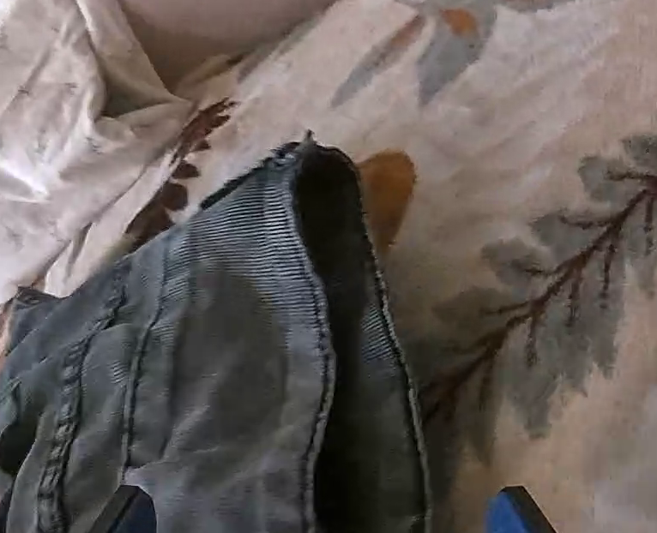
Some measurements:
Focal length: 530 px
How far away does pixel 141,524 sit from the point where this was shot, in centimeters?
9.4 cm
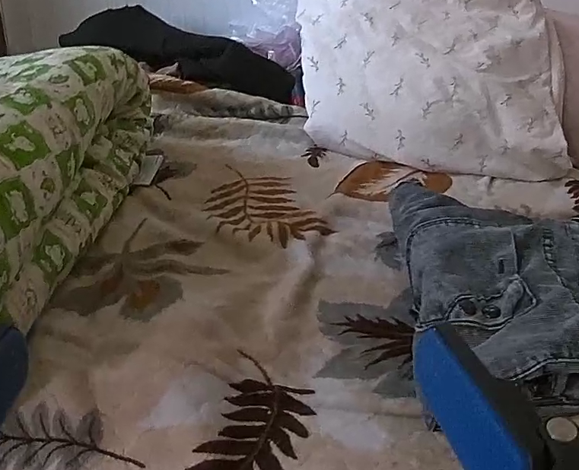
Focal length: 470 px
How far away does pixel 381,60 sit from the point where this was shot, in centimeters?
57.1 cm
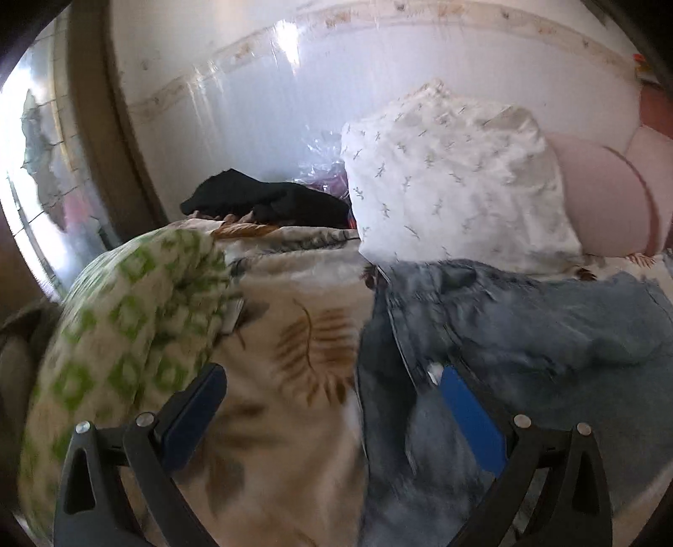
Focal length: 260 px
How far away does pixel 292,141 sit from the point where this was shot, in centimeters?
66.5 cm
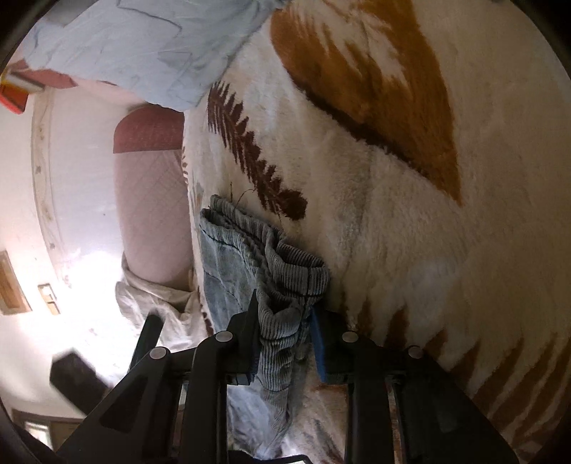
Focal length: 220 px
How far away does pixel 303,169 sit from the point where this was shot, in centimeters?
10.5 cm
